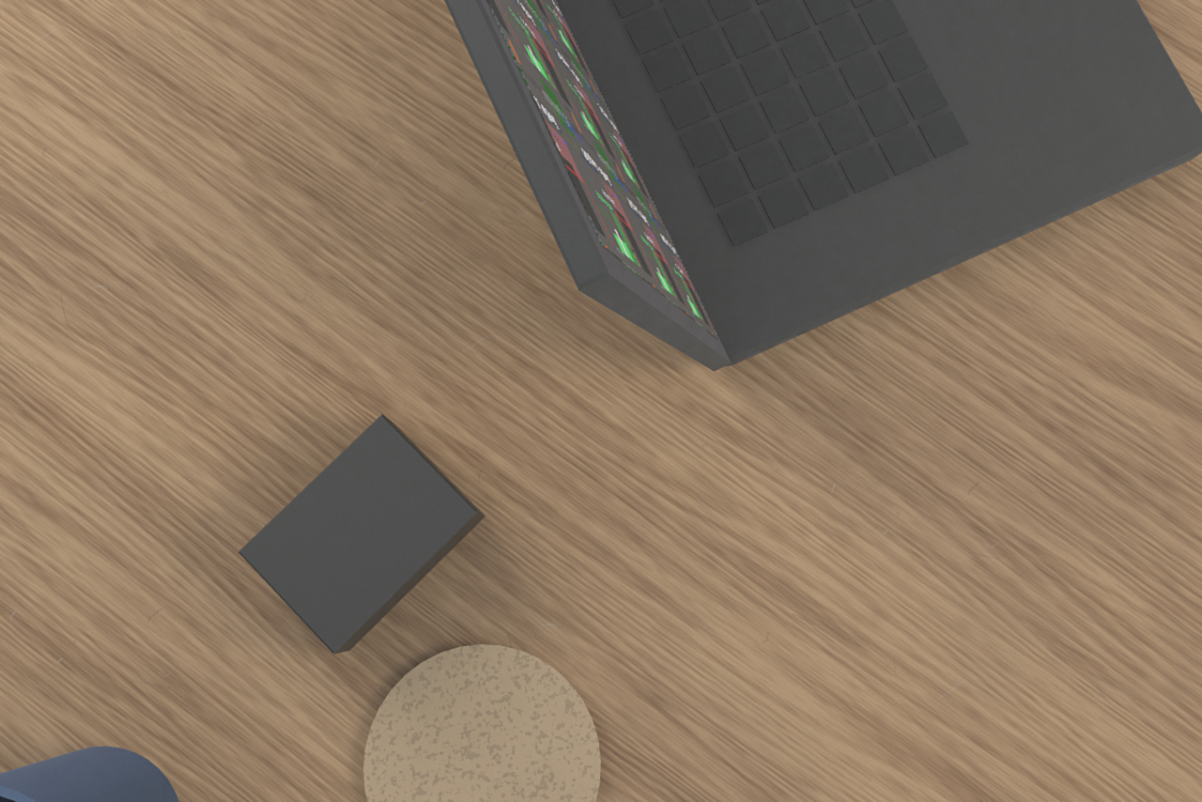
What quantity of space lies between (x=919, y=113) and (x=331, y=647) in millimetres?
328

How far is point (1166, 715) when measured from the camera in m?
0.444

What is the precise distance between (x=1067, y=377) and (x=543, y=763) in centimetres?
27.0

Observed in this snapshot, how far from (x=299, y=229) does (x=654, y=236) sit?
0.174 m

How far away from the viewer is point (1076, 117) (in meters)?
0.475

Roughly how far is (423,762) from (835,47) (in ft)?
1.133

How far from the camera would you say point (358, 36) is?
0.496m

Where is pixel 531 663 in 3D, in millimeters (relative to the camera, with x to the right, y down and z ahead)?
(-28, 106, 445)

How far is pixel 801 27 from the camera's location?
1.581 ft

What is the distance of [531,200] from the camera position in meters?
0.483

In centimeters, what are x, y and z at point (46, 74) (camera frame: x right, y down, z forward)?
(-24.8, -14.6, 49.4)

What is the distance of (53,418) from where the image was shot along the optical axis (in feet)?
1.534

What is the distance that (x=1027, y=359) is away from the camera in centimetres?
46.9

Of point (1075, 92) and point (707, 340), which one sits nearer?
point (707, 340)

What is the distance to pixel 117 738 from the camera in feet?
1.461

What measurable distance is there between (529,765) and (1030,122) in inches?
13.42

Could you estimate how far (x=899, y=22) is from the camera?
482 mm

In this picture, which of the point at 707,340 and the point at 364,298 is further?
the point at 364,298

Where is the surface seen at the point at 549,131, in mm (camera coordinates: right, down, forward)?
(-12, -65, 265)

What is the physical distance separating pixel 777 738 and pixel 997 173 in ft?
0.832

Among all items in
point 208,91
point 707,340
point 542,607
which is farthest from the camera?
point 208,91

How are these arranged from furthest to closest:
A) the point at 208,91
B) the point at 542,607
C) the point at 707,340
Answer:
the point at 208,91
the point at 542,607
the point at 707,340
